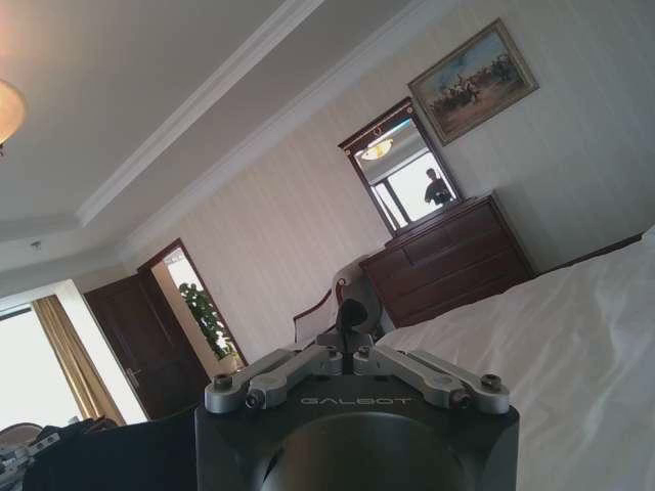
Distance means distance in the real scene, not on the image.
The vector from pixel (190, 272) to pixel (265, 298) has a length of 1.31 m.
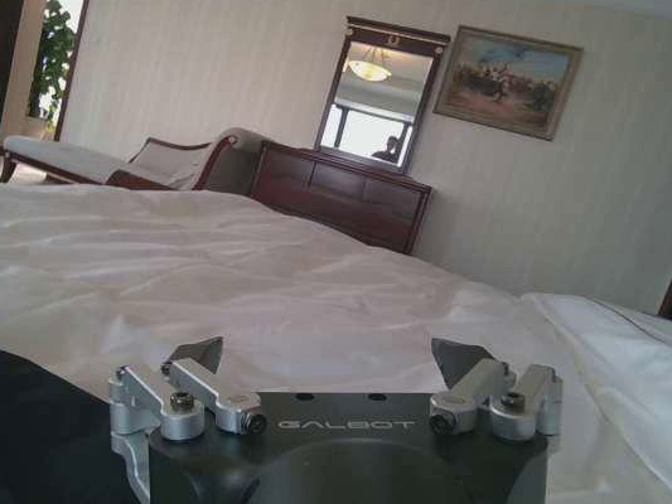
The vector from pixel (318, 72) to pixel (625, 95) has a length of 2.03 m.
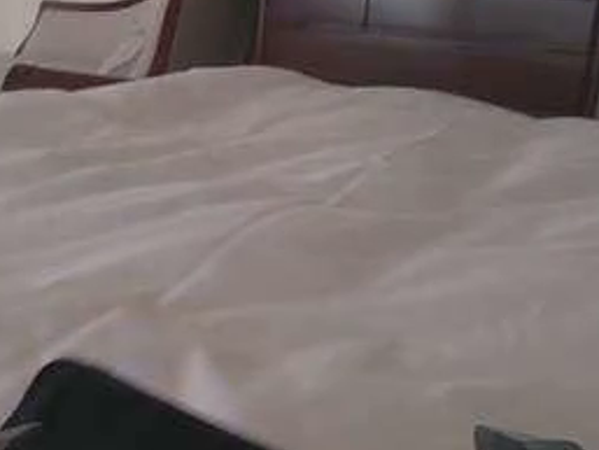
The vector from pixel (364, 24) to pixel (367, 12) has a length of 0.04 m.
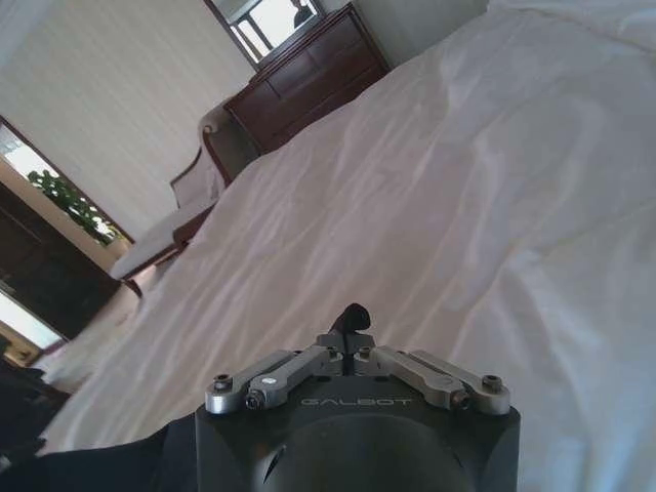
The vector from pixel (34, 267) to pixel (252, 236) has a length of 4.52 m.
